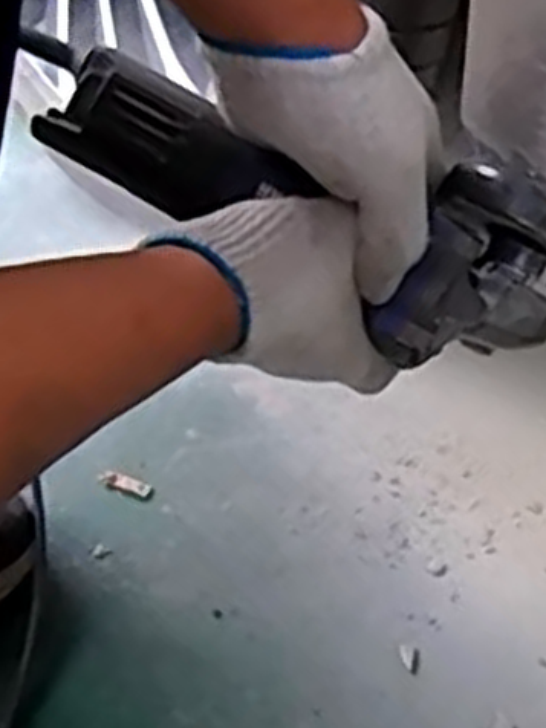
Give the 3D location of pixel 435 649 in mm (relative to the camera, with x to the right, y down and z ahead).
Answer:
(99, 174, 672)

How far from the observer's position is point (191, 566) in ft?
2.309

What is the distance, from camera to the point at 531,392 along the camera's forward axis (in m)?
0.847

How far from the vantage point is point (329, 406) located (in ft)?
2.663

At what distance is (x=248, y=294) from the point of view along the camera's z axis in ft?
1.568

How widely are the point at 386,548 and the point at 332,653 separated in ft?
0.293

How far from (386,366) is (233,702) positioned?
0.726ft

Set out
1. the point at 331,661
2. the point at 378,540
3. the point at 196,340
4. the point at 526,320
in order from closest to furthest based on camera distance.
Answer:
1. the point at 196,340
2. the point at 526,320
3. the point at 331,661
4. the point at 378,540

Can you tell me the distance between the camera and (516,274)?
545mm

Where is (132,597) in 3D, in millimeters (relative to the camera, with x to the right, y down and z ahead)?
(-86, 144, 687)

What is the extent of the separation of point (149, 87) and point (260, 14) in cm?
12.1

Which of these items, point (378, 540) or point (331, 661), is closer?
point (331, 661)

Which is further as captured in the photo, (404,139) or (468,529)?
(468,529)

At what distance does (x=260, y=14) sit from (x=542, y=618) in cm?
42.4

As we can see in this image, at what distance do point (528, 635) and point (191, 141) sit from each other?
1.200 ft

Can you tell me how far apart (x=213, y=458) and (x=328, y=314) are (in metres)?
0.288

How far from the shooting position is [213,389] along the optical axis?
0.822m

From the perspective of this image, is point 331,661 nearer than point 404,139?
No

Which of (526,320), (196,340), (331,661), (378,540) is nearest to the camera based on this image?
(196,340)

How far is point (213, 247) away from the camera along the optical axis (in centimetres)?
48.4

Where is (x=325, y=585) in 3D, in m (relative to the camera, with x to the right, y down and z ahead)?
(0.033, 0.140, 0.701)

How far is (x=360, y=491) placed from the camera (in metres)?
0.761

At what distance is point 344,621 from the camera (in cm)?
68.2
